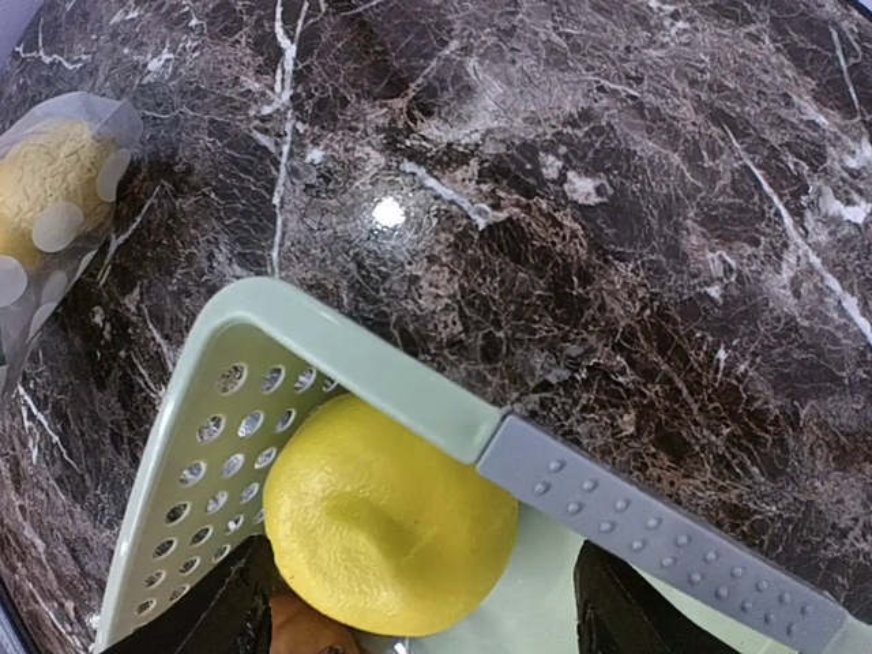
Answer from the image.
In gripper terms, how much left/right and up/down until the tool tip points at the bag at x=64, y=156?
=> 180 mm to the left, then 89 mm up.
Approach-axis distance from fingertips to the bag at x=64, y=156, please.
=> 131 mm.
